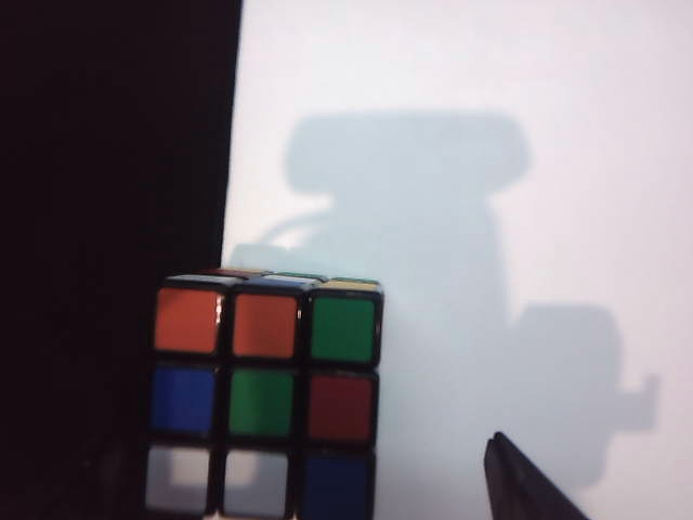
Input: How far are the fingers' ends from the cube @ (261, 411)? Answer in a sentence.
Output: The Euclidean distance from the gripper fingertips to the cube @ (261, 411) is 2.6 centimeters.
